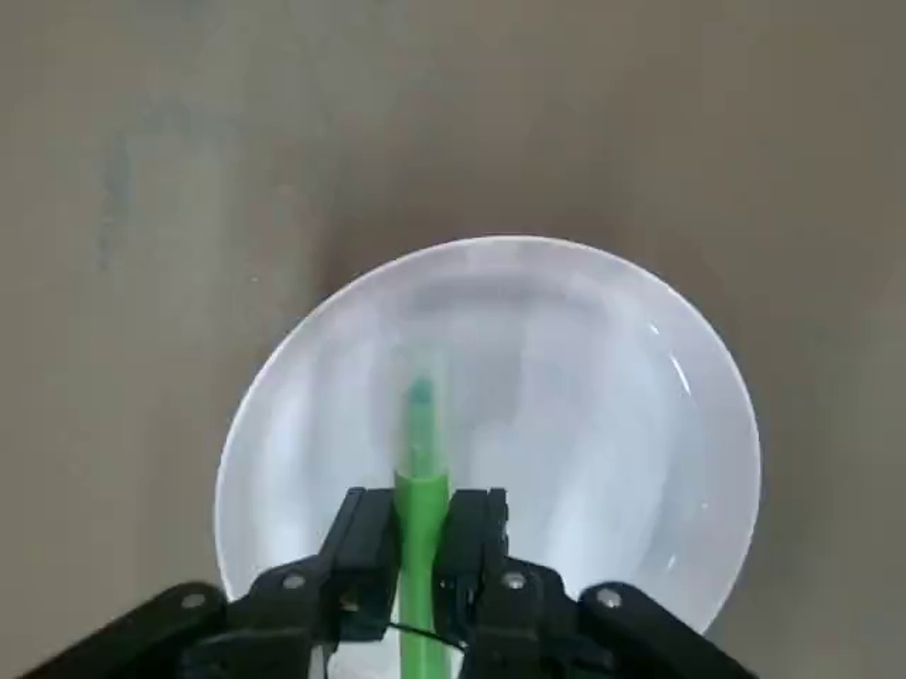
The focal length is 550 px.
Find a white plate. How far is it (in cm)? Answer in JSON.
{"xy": [599, 403], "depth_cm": 19.6}
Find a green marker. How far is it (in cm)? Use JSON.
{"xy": [422, 488], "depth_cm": 13.6}
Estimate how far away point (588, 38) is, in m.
0.176
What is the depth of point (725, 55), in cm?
18.3
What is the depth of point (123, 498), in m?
0.183
